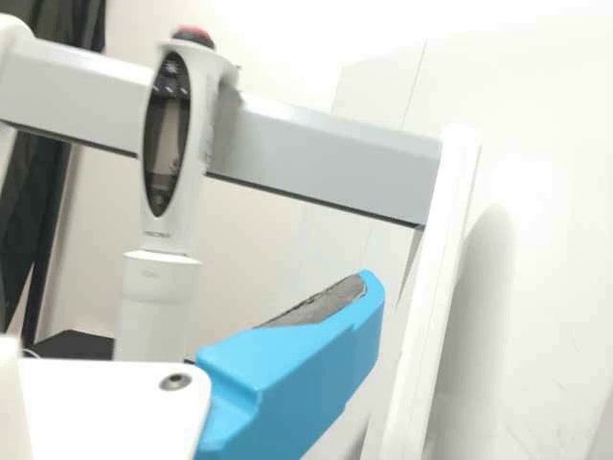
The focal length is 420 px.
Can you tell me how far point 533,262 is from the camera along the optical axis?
0.753 ft

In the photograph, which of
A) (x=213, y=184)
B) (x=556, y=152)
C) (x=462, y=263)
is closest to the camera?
(x=556, y=152)

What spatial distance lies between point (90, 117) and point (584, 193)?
0.863 ft

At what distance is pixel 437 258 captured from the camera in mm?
217

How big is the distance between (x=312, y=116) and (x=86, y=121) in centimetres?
12.4

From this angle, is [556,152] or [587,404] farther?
[556,152]

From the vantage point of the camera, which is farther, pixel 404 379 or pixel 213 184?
pixel 213 184

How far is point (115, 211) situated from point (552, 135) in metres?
1.01

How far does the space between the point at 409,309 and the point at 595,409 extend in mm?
92

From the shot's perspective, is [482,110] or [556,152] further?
[482,110]

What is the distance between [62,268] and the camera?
42.25 inches

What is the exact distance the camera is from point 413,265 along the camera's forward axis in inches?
9.02

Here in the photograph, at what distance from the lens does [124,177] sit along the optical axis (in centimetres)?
102.6

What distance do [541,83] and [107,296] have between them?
107.9 centimetres

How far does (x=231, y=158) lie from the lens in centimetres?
22.9

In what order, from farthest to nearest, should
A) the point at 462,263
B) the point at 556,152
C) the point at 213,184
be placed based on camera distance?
the point at 213,184
the point at 462,263
the point at 556,152

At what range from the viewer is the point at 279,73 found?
0.93 m

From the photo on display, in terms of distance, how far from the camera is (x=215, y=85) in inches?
8.51

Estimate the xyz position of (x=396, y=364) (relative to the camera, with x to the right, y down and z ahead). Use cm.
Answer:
(4.3, 6.8, 21.2)

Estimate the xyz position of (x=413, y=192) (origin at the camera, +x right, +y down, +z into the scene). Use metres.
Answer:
(0.056, -0.021, 0.227)

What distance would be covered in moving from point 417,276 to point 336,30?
82.7 cm

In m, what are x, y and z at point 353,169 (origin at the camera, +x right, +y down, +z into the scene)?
(0.024, -0.033, 0.228)

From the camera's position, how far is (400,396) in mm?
206
